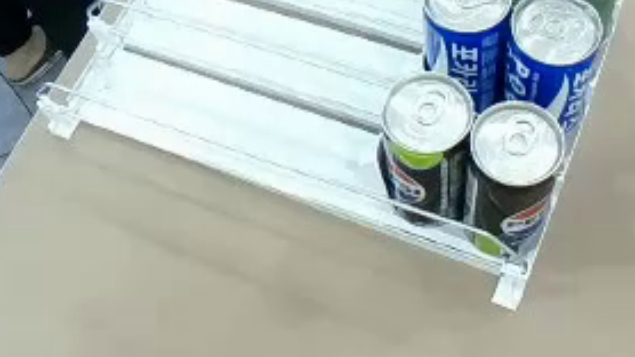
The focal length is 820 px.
the dark can near <515, 159> distance from viewpoint ... 431 millimetres.
